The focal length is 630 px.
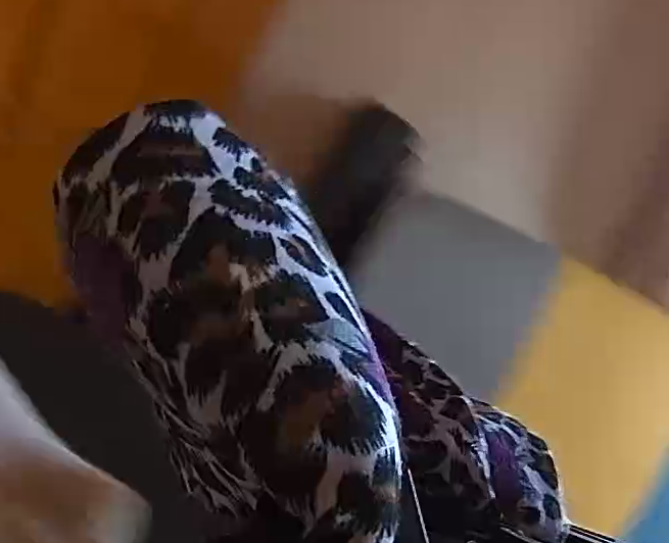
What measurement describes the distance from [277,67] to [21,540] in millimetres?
1266

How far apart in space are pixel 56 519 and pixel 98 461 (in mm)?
113

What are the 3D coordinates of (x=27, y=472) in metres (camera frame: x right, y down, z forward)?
(-0.252, 0.161, 0.451)

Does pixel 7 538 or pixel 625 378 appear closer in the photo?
pixel 7 538

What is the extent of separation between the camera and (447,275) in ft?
3.908

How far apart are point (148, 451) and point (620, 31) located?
1.282 m

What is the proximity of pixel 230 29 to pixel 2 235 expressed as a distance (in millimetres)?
646

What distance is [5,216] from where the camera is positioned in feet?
2.951

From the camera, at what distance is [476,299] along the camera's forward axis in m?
1.175

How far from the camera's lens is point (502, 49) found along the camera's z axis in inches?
51.88

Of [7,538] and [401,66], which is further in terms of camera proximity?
[401,66]

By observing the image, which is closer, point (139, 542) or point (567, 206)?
point (139, 542)

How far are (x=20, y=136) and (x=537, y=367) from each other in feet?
3.229

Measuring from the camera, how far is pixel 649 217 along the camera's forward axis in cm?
124.5

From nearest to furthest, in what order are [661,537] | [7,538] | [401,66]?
[7,538]
[661,537]
[401,66]

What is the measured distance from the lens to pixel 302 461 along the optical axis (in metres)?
0.101

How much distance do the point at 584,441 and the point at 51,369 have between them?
95.1 cm

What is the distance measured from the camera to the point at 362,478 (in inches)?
3.93

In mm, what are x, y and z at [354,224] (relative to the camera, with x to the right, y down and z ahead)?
(42, -97, 1282)

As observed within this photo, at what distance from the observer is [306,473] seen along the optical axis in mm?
100

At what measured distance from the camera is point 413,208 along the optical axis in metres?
1.217

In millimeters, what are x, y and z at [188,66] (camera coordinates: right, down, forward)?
(-291, -412, 1190)

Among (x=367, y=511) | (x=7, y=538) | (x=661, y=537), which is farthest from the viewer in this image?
(x=661, y=537)
